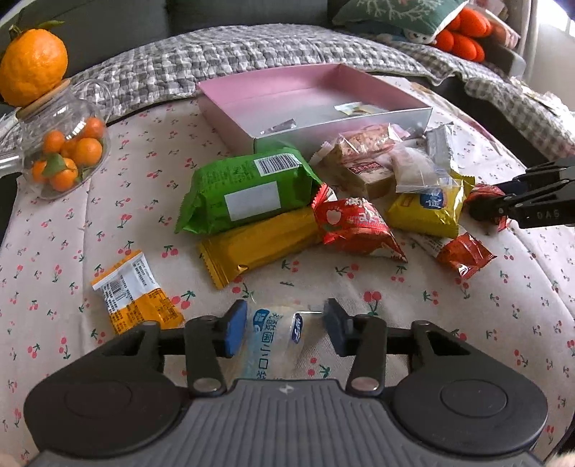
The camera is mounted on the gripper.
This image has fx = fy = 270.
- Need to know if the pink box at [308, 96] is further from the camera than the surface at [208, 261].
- yep
